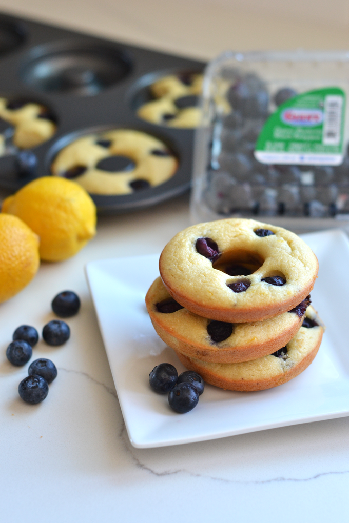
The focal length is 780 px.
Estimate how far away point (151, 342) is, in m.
0.413
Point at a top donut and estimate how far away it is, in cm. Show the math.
Pixel: (237, 269)
Opposite edges: (159, 266), (316, 273)
Apparent size = √((316 - 159)² + (273 - 266)²) = 157 px
True size ≈ 7.8 cm
Depth = focal length × true size / apparent size = 780 × 7.8 / 157 = 38.8 cm
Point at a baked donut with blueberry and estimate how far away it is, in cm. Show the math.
Pixel: (219, 333)
Opposite edges: (152, 321), (290, 339)
Apparent size = √((290 - 152)² + (339 - 321)²) = 139 px
True size ≈ 6.7 cm
Depth = focal length × true size / apparent size = 780 × 6.7 / 139 = 37.6 cm
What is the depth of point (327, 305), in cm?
44.0
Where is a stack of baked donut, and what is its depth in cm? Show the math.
Pixel: (238, 303)
Opposite edges: (178, 233), (297, 374)
Apparent size = √((297 - 178)² + (374 - 233)²) = 185 px
True size ≈ 9.1 cm
Depth = focal length × true size / apparent size = 780 × 9.1 / 185 = 38.4 cm
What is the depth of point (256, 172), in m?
0.517
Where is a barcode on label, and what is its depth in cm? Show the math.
Pixel: (332, 120)
Opposite edges: (330, 145), (333, 95)
Apparent size = √((333 - 330)² + (145 - 95)²) = 50 px
True size ≈ 3.3 cm
Depth = focal length × true size / apparent size = 780 × 3.3 / 50 = 51.5 cm
